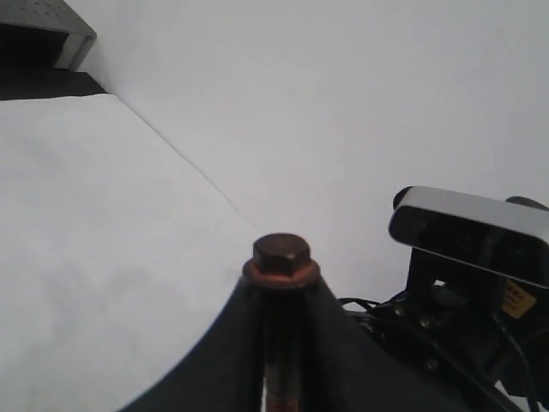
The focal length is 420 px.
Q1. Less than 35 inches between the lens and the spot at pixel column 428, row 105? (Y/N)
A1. Y.

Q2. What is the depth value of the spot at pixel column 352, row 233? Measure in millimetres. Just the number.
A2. 669

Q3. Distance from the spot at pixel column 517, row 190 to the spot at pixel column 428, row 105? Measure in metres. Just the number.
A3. 0.167

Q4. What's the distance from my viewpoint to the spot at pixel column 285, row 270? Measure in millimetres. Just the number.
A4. 104

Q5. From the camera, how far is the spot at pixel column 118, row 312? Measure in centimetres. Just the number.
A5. 43.5

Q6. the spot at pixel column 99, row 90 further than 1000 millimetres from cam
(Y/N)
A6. N.

